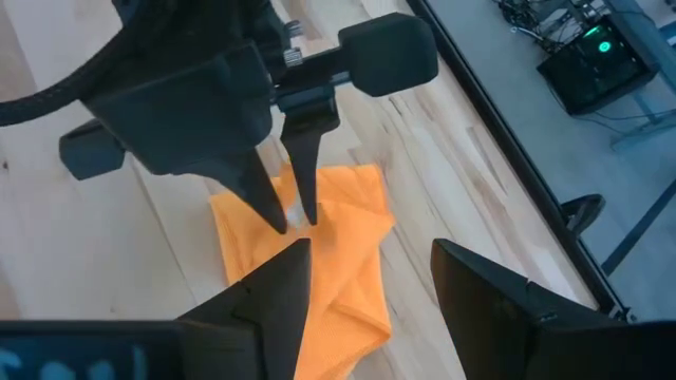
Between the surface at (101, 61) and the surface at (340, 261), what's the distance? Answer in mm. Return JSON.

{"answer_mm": 233}

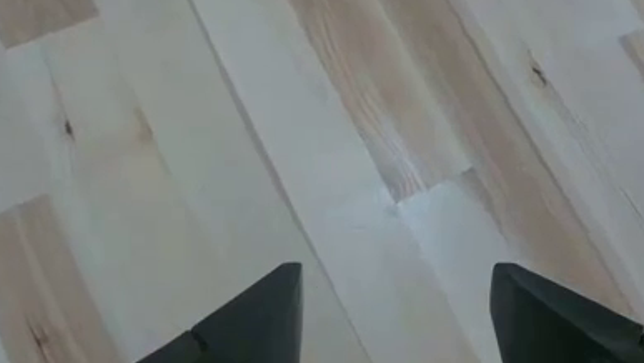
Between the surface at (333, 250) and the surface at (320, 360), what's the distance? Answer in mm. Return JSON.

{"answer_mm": 48}

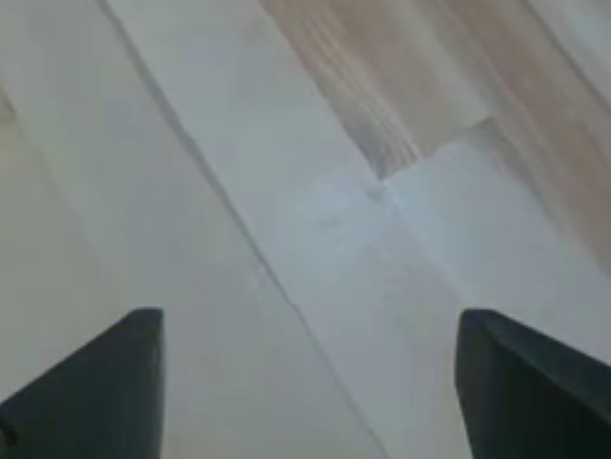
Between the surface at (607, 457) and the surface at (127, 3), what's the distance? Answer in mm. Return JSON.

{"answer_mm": 233}

